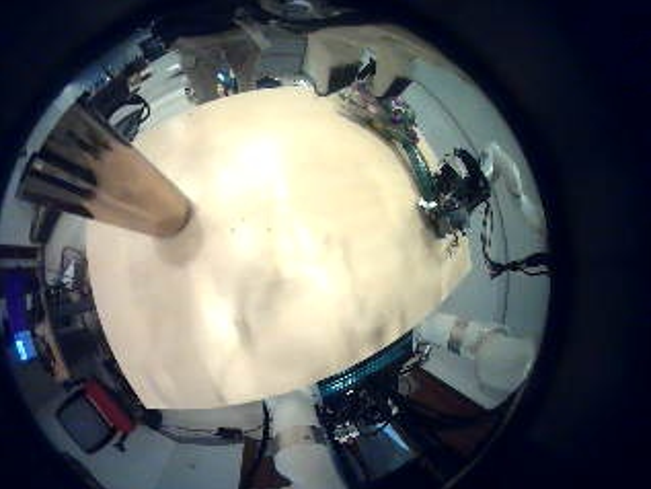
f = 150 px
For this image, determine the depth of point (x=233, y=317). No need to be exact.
About 206 millimeters.
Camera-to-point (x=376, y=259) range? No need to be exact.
About 333 millimeters.
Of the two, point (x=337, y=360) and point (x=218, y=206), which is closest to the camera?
Point (x=218, y=206).
